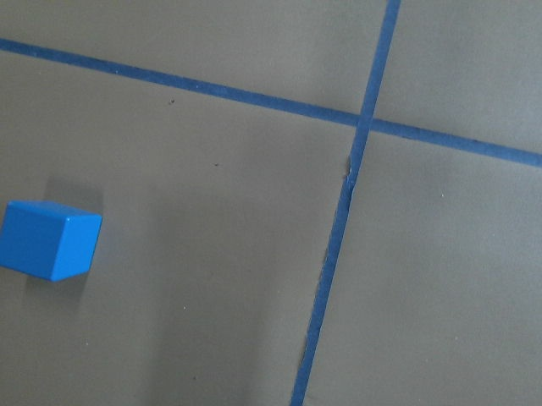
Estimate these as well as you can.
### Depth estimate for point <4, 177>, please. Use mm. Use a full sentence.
Point <4, 177> appears at a camera distance of 351 millimetres.

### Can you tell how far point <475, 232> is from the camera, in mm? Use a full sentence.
Point <475, 232> appears at a camera distance of 320 millimetres.

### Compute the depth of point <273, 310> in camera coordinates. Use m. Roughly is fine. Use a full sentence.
In this image, the depth of point <273, 310> is roughly 0.33 metres.

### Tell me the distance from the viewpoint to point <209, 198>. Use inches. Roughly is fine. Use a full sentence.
The z-distance from the camera to point <209, 198> is 13 inches.

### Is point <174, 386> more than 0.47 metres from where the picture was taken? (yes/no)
No.

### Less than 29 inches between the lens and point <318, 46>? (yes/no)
Yes.

